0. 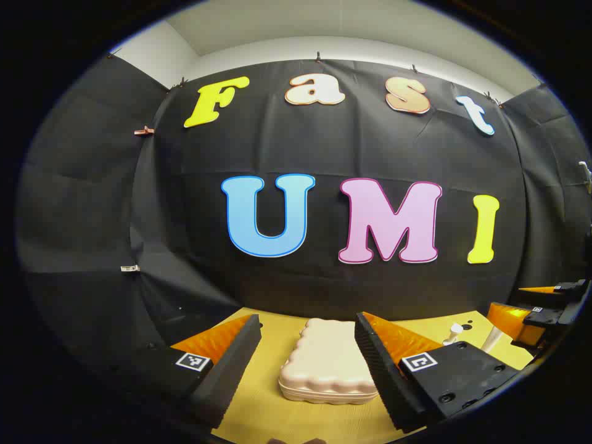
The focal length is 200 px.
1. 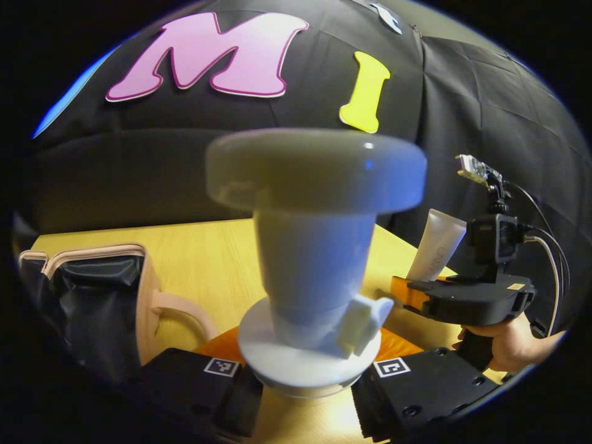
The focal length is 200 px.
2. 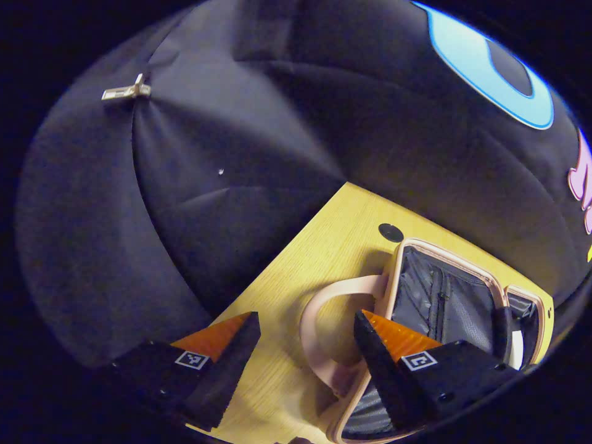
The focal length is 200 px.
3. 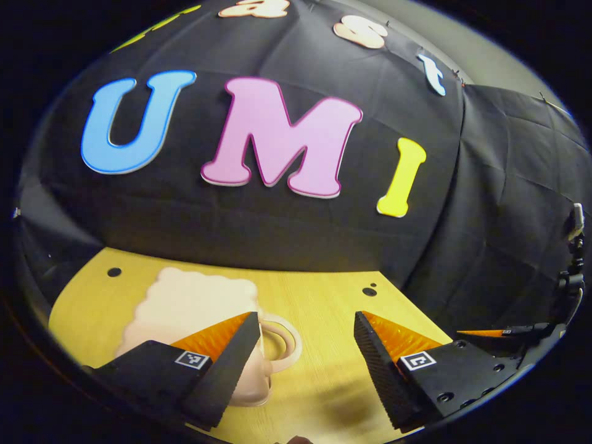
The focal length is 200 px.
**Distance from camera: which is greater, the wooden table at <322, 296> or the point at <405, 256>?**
The point at <405, 256>.

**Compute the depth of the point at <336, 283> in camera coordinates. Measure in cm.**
Roughly 61.4 cm from the viewpoint.

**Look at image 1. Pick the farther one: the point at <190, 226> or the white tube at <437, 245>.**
The point at <190, 226> is the more distant one.

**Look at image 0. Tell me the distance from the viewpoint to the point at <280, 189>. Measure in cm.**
Roughly 66.8 cm from the viewpoint.

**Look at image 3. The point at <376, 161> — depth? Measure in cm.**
Around 50.3 cm.

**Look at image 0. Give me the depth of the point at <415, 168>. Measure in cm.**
That's 61.3 cm.

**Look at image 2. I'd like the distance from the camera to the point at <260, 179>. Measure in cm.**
Estimated at 41.2 cm.

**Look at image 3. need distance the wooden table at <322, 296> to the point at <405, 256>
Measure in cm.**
~45.0 cm

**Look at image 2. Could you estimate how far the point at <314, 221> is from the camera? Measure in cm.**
Roughly 33.8 cm from the viewpoint.

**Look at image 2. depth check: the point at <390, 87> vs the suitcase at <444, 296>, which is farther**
The point at <390, 87> lies farther out.

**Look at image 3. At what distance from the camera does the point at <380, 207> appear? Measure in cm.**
It's roughly 58.2 cm from the lens.

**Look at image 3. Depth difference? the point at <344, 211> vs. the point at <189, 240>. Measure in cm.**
It's 8.1 cm farther away.

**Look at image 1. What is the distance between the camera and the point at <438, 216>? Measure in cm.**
I'd estimate 21.3 cm.

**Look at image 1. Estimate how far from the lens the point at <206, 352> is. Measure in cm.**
Roughly 7.8 cm.

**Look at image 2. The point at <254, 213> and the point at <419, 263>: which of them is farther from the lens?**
Probably the point at <254, 213>.

